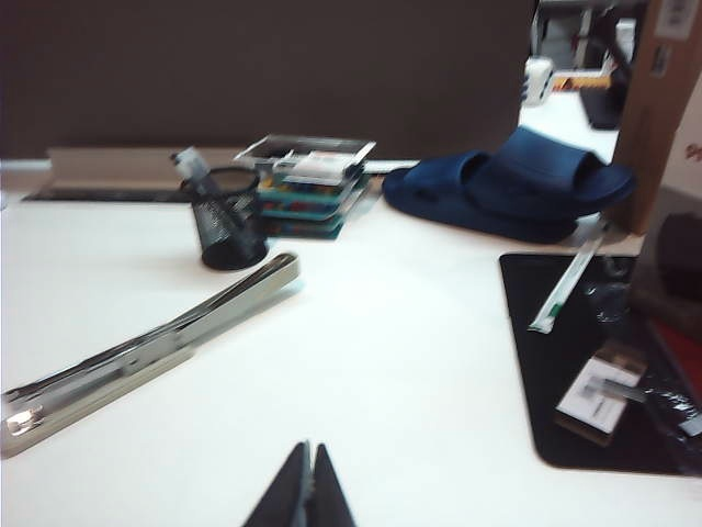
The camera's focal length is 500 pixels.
I want to know how far the point at (21,289) is from the camera. I need it in mm.
587 millimetres
Looking at this photo, what's the depth of the blue slipper seen at (509,187) (mm)?
595 millimetres
